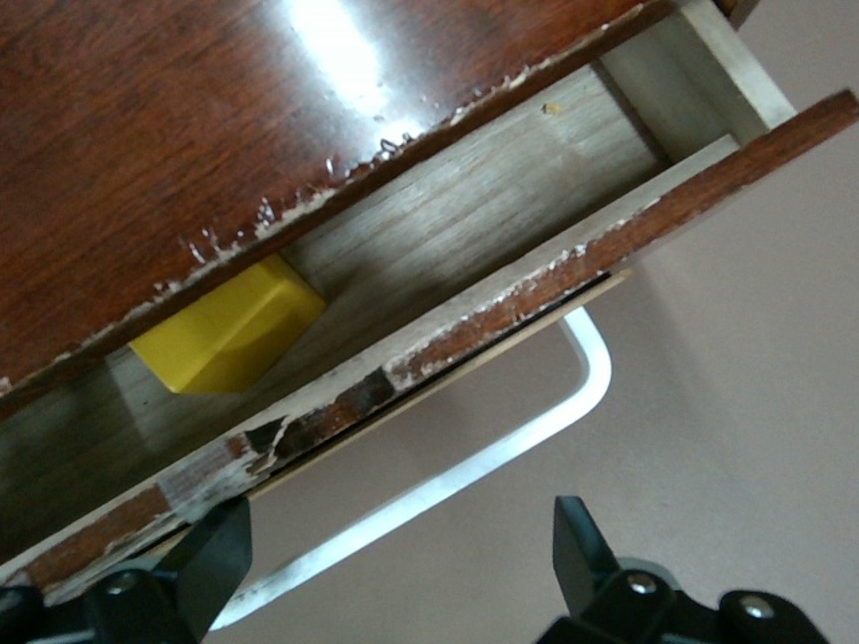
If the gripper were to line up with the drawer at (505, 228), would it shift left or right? right
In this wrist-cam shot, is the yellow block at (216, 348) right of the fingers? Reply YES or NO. NO
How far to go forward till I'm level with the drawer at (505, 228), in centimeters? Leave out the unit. 5.7
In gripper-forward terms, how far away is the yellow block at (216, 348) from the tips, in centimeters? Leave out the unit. 1.0
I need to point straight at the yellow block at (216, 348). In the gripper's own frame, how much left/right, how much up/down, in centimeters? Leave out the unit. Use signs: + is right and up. -6.1, 5.5
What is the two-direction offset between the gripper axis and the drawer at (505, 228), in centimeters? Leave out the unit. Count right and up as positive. 3.9, 9.8
